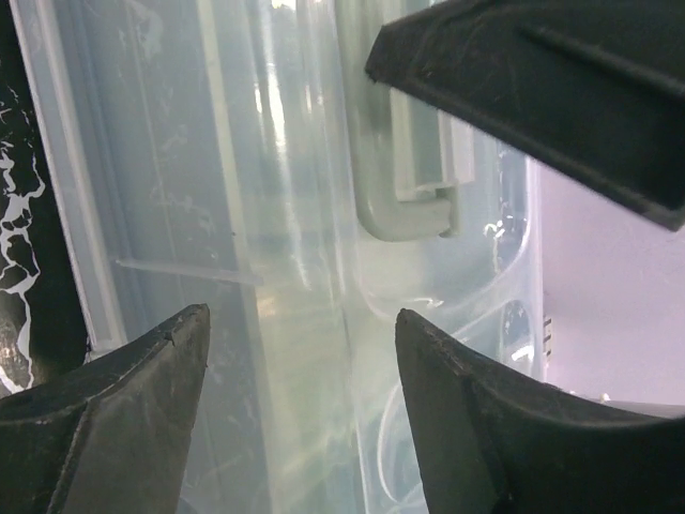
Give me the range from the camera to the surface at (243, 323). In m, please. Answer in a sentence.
The distance from the camera to the surface at (243, 323) is 0.143 meters.

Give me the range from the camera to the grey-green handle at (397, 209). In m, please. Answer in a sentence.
The distance from the camera to the grey-green handle at (397, 209) is 0.168 meters.

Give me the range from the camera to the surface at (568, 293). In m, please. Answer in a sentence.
The distance from the camera to the surface at (568, 293) is 0.816 meters.

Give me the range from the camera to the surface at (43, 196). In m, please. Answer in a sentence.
The distance from the camera to the surface at (43, 196) is 0.264 meters.

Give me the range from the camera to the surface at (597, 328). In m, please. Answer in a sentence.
The distance from the camera to the surface at (597, 328) is 0.796 meters.

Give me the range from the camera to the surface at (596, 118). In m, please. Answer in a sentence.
The distance from the camera to the surface at (596, 118) is 0.108 meters.

